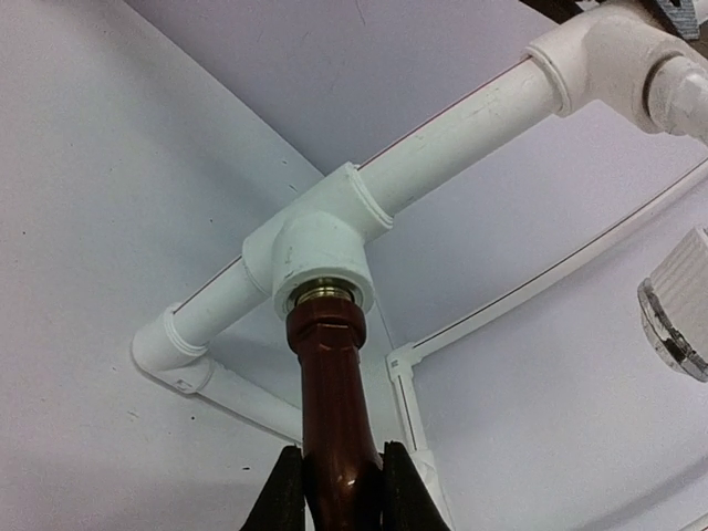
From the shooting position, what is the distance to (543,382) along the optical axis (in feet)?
1.652

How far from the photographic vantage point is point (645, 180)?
1.682 ft

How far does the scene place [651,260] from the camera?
0.470 meters

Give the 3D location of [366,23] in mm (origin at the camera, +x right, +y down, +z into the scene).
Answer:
(36, -423, 573)

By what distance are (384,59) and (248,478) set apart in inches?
27.01

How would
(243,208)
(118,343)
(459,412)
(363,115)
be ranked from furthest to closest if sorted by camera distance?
1. (363,115)
2. (459,412)
3. (243,208)
4. (118,343)

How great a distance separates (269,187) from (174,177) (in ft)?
0.645

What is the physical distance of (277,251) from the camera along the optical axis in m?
0.144

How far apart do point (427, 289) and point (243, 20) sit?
55.9 cm

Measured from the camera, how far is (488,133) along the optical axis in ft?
0.431

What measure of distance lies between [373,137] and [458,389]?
20.89 inches

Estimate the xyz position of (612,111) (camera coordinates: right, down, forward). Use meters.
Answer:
(0.527, -0.307, 0.585)

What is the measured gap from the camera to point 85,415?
6.31 inches

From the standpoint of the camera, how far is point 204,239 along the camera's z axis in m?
0.339

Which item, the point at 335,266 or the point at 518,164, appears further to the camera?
the point at 518,164

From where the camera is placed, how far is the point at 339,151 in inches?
30.81

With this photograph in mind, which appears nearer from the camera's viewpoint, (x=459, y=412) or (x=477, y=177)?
(x=459, y=412)

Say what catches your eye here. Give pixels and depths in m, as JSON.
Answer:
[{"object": "tee fitting", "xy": [315, 258], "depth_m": 0.127}, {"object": "faucet", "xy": [330, 387], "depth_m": 0.101}]
